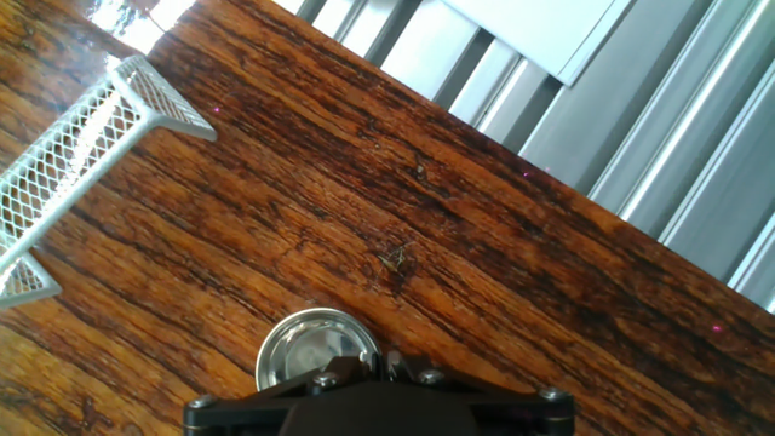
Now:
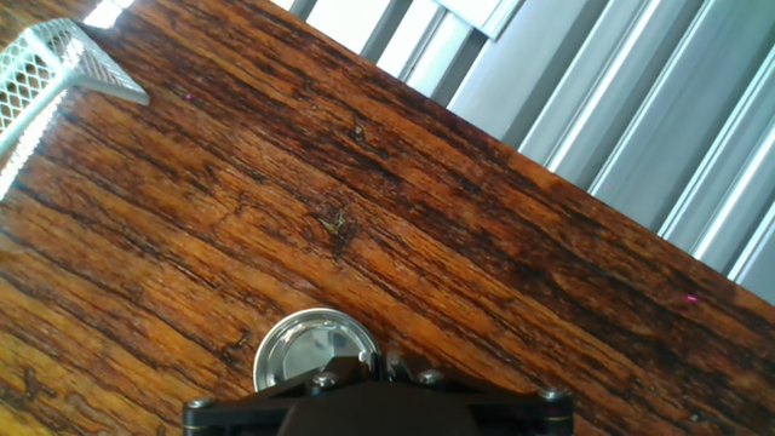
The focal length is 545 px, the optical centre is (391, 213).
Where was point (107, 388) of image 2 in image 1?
[163, 419]
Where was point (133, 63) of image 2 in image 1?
[202, 100]
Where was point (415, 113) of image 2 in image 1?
[477, 153]
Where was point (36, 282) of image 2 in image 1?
[98, 312]
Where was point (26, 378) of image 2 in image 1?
[84, 407]
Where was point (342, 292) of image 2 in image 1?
[400, 330]
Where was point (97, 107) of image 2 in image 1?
[164, 141]
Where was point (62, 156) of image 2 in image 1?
[128, 189]
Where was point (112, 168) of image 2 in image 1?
[177, 202]
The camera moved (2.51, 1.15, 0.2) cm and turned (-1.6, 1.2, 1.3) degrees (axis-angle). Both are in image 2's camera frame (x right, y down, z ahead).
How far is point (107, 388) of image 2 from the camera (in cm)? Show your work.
Same point in image 1: (163, 419)
Lens distortion: small
Without the rotation = (163, 419) rotated by (1.6, -1.2, -1.3) degrees = (156, 409)
Shift in x = 156 − 107 = 49 px
Pixels from centre = 156 − 391 = -235 px
Depth = (focal length × move right − pixels from centre × move ahead) / shift = (545 × 2.51 − (-235) × 0.2) / 49 = (1367.95 − (-47)) / 49 = 1414.95 / 49 = 28.9 cm
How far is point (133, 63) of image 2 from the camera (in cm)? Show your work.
Same point in image 1: (202, 100)
Lens distortion: small
Without the rotation = (202, 100) rotated by (1.6, -1.2, -1.3) degrees = (185, 88)
Shift in x = 185 − 133 = 52 px
Pixels from centre = 185 − 391 = -206 px
Depth = (focal length × move right − pixels from centre × move ahead) / shift = (545 × 2.51 − (-206) × 0.2) / 52 = (1367.95 − (-41.2)) / 52 = 1409.15 / 52 = 27.1 cm
